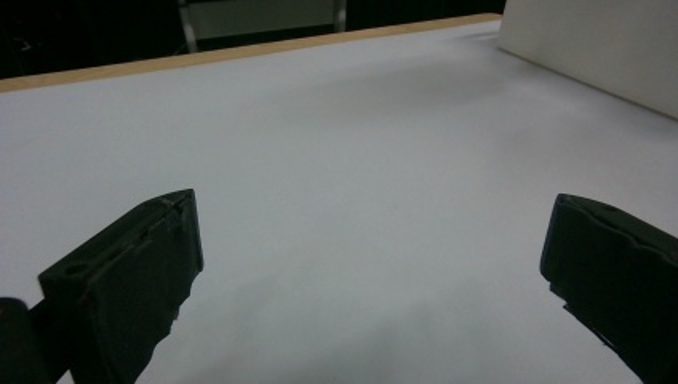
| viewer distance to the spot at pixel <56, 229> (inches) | 7.6 |
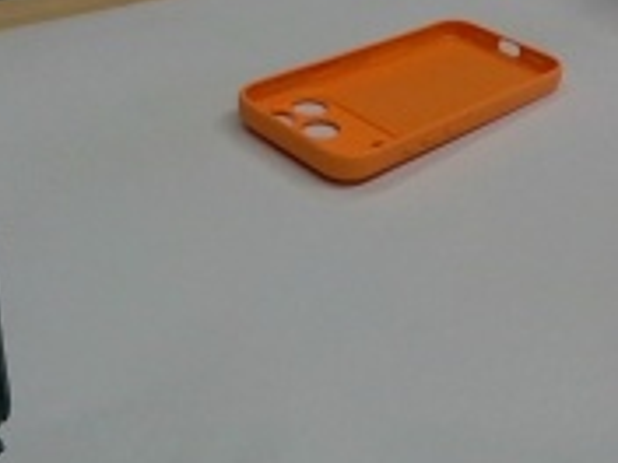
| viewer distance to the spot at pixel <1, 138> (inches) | 12.6 |
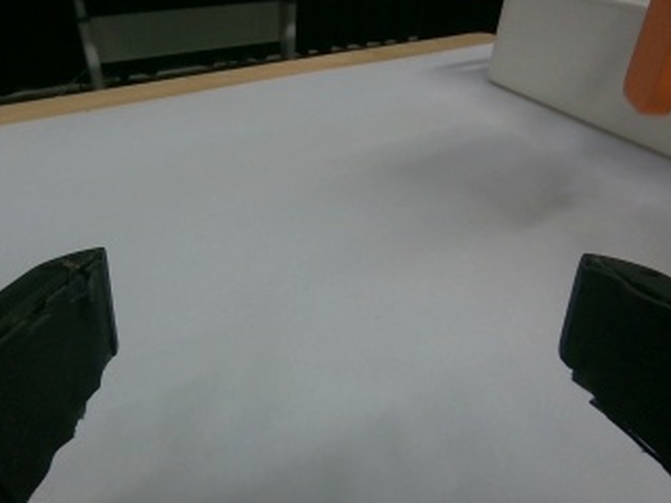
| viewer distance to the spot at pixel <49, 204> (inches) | 10.3 |
